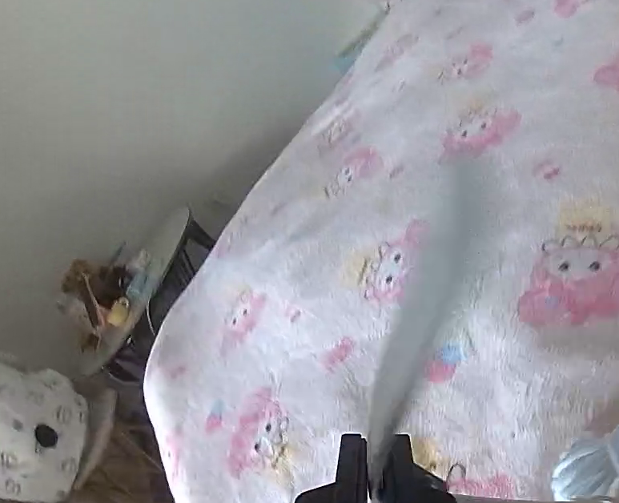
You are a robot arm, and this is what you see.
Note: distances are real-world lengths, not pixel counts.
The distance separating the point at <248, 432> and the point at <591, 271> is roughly 12.8 inches.
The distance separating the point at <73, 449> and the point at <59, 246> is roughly 34.6 inches.
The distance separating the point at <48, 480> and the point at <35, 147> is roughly 47.1 inches.
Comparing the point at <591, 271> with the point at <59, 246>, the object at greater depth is the point at <59, 246>.
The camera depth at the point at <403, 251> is 16.3 inches.
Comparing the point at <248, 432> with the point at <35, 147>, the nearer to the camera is the point at <248, 432>.
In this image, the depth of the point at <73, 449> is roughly 46.9 inches.
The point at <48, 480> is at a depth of 44.4 inches.
